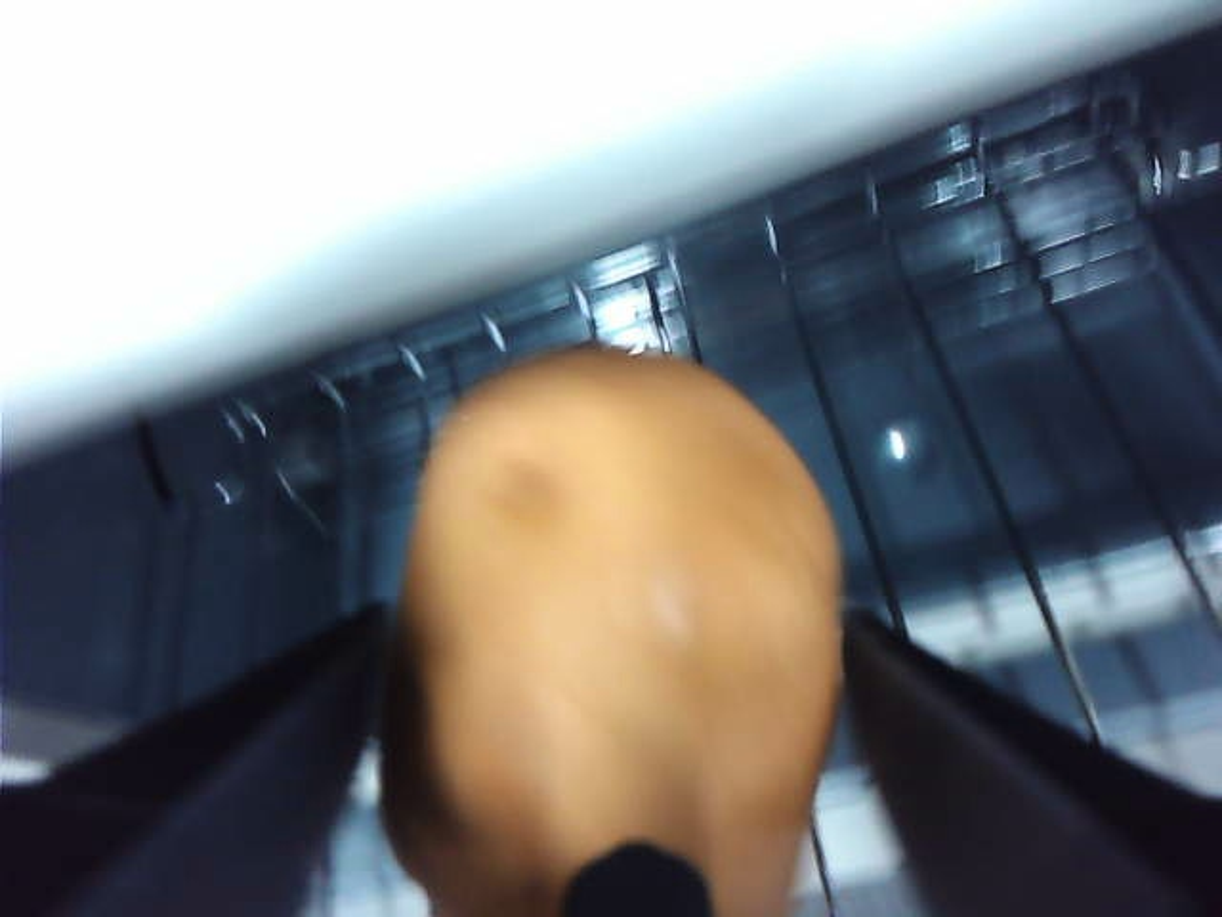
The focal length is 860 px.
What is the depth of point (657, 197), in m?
0.16
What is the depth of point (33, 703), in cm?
15.3
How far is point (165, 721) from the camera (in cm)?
9.2
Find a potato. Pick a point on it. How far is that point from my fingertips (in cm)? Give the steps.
Where the fingertips would meet: at (625, 621), depth ~ 13.4 cm
Potato: at (621, 640), depth ~ 9.3 cm
Ahead = object depth - fingertip depth = 9.3 - 13.4 = -4.1 cm
Right of the fingertips ~ 0.0 cm
Down from the fingertips ~ -0.6 cm
Total distance = sqrt(ahead**2 + right**2 + down**2) = sqrt((-4.1)**2 + 0.0**2 + (-0.6)**2) = 4.1 cm
